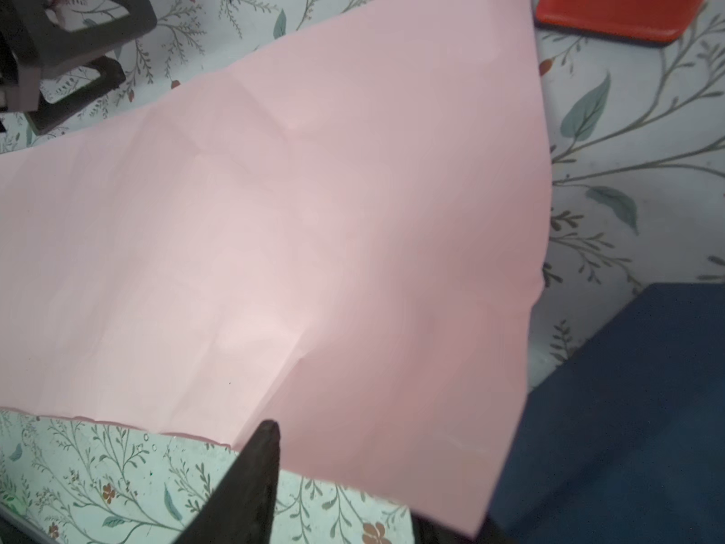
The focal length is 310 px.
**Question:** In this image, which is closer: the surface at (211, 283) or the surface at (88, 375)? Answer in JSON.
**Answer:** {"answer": "surface at (211, 283)"}

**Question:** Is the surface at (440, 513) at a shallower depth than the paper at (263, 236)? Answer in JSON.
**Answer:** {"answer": true}

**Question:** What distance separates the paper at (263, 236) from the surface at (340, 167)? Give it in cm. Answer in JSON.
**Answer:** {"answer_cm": 7.0}

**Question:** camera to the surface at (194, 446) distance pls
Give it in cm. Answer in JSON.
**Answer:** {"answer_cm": 22.8}

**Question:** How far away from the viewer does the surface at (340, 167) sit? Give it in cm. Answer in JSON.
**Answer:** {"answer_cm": 19.6}

